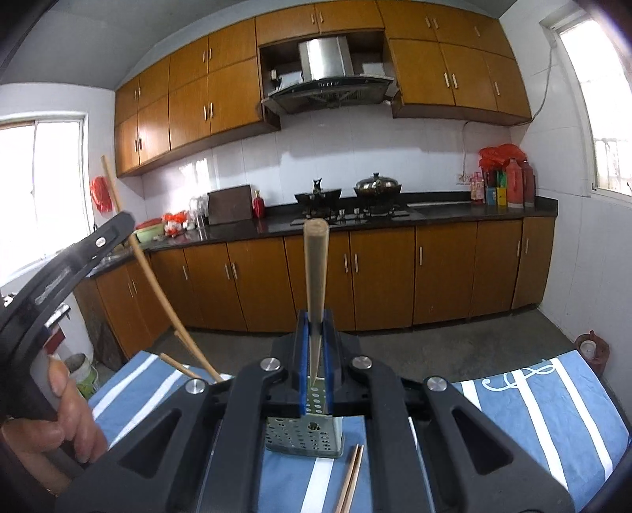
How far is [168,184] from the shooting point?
2.030 meters

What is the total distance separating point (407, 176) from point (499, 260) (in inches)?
37.07

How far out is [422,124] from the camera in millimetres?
1570

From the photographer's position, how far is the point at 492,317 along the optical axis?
143.1 cm

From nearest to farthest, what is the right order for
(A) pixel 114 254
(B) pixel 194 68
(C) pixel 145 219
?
(B) pixel 194 68
(A) pixel 114 254
(C) pixel 145 219

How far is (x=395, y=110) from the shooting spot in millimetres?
1472

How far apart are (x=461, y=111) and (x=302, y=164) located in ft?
4.278

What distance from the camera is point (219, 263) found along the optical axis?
5.008 feet

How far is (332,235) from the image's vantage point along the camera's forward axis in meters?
1.372

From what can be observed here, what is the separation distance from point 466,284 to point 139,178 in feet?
10.210

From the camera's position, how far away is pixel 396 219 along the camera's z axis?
1.311 metres

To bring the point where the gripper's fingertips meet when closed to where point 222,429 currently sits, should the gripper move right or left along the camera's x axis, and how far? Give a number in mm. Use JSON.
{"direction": "left", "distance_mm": 25}

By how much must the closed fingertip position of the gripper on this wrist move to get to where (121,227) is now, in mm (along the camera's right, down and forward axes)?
(-139, -58, 3)

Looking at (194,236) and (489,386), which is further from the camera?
(194,236)

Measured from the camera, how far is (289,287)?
4.958ft

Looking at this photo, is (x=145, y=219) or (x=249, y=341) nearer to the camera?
(x=249, y=341)

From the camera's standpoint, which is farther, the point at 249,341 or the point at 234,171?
the point at 234,171

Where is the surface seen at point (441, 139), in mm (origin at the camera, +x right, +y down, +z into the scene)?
(1005, -944, 1579)

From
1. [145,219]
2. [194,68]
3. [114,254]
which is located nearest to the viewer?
[194,68]

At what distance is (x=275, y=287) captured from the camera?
60.04 inches

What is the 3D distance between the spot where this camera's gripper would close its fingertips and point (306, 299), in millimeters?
1416

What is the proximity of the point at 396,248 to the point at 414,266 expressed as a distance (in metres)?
0.164

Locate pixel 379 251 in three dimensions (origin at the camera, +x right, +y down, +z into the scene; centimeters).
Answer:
(37.0, -3.2, 136.1)

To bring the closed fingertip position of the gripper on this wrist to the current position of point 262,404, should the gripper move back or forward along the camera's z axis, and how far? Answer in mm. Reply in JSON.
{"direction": "back", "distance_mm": 67}

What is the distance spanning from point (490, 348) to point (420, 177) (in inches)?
53.05

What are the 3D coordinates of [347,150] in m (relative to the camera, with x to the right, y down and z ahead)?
(0.253, -0.824, 1.731)

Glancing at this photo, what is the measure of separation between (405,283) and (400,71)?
139.2 cm
